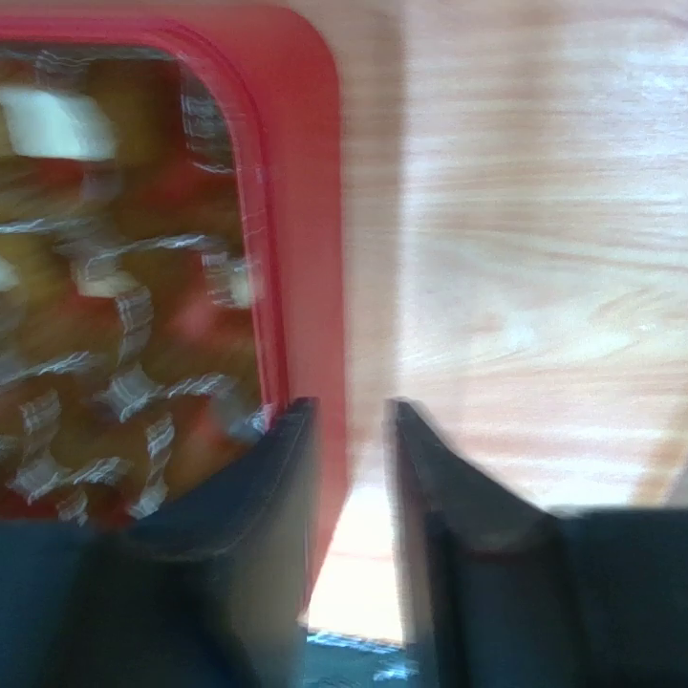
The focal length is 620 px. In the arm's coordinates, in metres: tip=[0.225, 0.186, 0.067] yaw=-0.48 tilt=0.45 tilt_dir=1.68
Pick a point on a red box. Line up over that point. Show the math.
Red box: pixel (251, 49)
Going straight down, the gripper lands at: (399, 317)
Gap right in the picture ~ -0.023 m
Gap up in the picture ~ 0.079 m
Picture right, in the arm's axes = (cos(yaw), sin(yaw)) = (cos(-0.48), sin(-0.48)) = (0.887, -0.462)
Picture up, in the arm's axes = (-sin(yaw), cos(yaw)) = (0.462, 0.887)
Move = gap right * picture right + gap up * picture up = -0.023 * (0.887, -0.462) + 0.079 * (0.462, 0.887) = (0.016, 0.081) m
Goal = tip + move = (0.225, 0.186) + (0.016, 0.081) = (0.241, 0.267) m
Distance to move = sqrt(0.016**2 + 0.081**2) = 0.083 m
Lined up before the move (within 0.02 m)? 0.083 >= 0.02, so no
